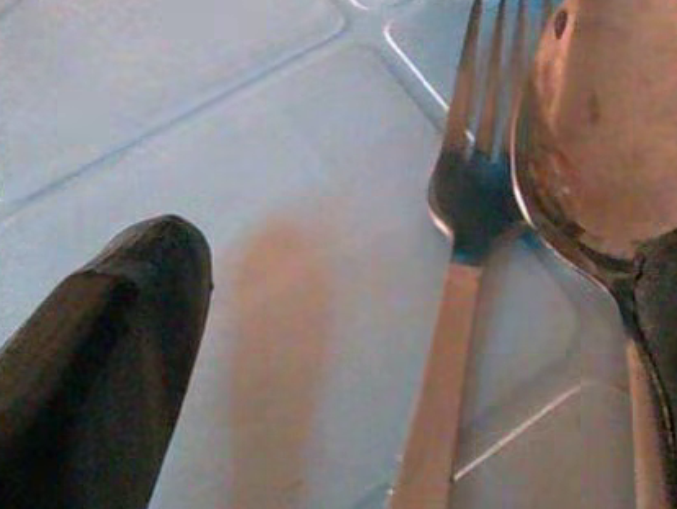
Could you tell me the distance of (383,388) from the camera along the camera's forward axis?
0.365 ft

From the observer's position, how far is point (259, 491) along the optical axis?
0.347 ft

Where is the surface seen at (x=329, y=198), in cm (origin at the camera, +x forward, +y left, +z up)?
(14.0, 0.2, 1.2)

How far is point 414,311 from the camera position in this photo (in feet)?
0.389

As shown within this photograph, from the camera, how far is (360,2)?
17.7cm

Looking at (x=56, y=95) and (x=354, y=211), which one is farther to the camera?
(x=56, y=95)

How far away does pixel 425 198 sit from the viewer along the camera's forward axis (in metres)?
0.132

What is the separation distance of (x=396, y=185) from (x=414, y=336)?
3.6 centimetres

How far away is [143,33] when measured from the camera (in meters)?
0.190

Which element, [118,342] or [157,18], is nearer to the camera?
[118,342]

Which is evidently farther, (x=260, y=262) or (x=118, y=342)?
(x=260, y=262)

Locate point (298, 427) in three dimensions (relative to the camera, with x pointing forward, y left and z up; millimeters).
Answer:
(111, 6, -28)

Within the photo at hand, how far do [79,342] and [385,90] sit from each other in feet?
0.351

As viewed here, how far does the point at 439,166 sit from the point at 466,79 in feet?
0.083

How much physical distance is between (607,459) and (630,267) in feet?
0.101

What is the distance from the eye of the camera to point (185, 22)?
0.621 ft

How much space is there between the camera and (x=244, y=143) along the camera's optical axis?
155 mm

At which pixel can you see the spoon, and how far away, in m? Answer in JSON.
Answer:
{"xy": [632, 125], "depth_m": 0.113}

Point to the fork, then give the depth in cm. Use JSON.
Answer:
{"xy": [445, 305], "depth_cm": 11.7}
